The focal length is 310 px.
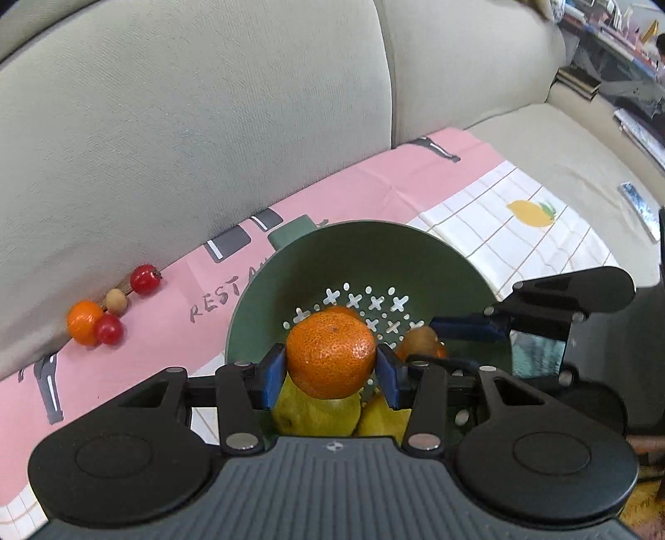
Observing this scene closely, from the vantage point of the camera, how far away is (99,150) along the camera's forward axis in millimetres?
188

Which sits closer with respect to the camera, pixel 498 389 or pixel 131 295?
pixel 498 389

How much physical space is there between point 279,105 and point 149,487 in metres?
0.32

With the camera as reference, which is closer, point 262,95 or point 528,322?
point 528,322

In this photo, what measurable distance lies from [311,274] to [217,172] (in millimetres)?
145

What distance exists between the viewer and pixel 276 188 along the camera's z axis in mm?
326

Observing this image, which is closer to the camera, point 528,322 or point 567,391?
point 567,391

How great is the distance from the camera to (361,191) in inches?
13.30

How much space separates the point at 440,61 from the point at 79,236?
1.663 ft

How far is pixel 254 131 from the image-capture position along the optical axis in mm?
275

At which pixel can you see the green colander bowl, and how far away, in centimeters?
(358,245), 23.0 centimeters

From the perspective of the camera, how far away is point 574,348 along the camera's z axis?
112 mm

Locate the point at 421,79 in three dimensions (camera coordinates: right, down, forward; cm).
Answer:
(11.9, -28.2, 36.7)

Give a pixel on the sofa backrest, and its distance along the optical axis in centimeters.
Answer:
(208,116), 23.9 centimeters

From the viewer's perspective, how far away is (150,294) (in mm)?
264

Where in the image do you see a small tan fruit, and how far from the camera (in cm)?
(115, 301), 24.4 cm

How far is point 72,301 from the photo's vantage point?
22.4 cm

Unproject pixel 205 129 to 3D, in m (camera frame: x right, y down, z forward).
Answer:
(-0.121, -0.135, 0.243)

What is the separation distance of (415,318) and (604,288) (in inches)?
6.36

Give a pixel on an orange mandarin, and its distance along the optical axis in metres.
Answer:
[331, 354], 0.123 metres

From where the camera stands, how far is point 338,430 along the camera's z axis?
0.17 meters
